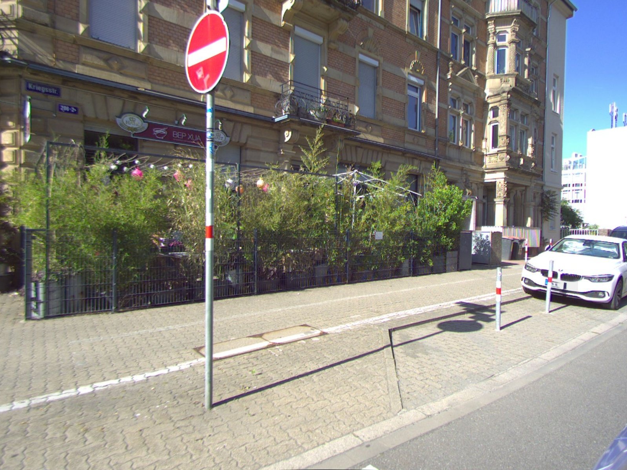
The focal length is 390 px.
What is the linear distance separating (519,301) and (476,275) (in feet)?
10.9

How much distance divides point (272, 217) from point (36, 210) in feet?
12.9

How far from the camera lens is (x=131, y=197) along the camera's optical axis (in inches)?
370

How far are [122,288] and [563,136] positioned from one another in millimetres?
28189

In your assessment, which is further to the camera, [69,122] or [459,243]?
[459,243]

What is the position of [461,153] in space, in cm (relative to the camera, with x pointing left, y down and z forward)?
(-701, -372, 1809)

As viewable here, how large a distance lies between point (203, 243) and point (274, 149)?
5.26m

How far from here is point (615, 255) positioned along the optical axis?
8.40 metres

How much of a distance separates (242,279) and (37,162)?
4868mm

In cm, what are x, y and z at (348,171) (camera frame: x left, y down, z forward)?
(-104, -180, 1137)

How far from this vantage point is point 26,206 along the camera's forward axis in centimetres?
594

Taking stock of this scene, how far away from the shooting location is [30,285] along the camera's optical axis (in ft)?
18.6

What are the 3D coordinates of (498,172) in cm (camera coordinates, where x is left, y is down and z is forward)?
(-908, -292, 1869)

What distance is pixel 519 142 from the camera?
766 inches

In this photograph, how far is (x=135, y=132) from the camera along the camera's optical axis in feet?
30.6

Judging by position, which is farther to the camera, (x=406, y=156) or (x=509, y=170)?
(x=509, y=170)

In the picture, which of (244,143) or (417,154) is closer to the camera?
(244,143)

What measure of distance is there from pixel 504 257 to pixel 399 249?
913 centimetres

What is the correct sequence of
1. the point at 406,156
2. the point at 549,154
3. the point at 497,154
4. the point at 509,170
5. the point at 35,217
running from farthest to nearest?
1. the point at 549,154
2. the point at 497,154
3. the point at 509,170
4. the point at 406,156
5. the point at 35,217

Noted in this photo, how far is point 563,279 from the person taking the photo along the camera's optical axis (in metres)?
7.90

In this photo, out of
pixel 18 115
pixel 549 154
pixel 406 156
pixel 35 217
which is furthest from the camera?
pixel 549 154

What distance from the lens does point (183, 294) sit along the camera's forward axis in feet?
22.9

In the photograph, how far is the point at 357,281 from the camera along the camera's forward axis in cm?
959
